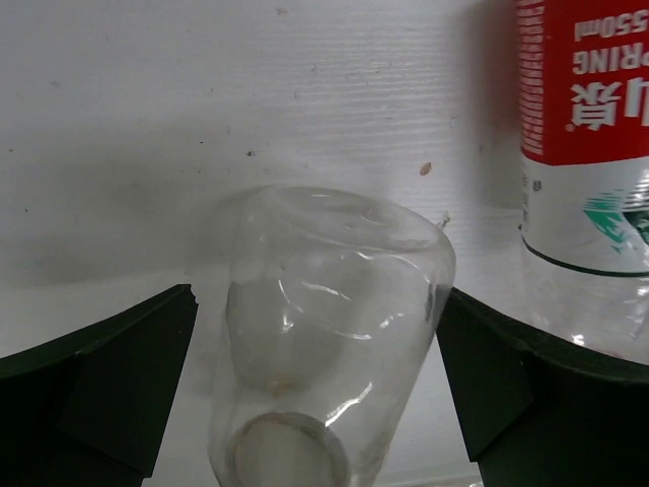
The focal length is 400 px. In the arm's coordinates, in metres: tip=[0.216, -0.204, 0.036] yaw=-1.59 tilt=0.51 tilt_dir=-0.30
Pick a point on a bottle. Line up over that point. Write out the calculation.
Bottle: pixel (584, 51)
Spot straight below the gripper: (307, 273)
Offset right in the picture ≈ 0.073 m
Offset up in the picture ≈ 0.080 m
Picture right, in the arm's axes = (cos(yaw), sin(yaw)) = (cos(-1.59), sin(-1.59)) = (-0.019, -1.000)
Picture up, in the arm's axes = (-sin(yaw), cos(yaw)) = (1.000, -0.019)
Move = offset right · picture right + offset up · picture up = 0.073 · (-0.019, -1.000) + 0.080 · (1.000, -0.019) = (0.079, -0.075) m
Goal = tip + move = (0.216, -0.204) + (0.079, -0.075) = (0.295, -0.279) m
Length of the move = √(0.079² + (-0.075)²) = 0.109 m
Already lined up (within 0.02 m)? 0.109 ≥ 0.02, so no
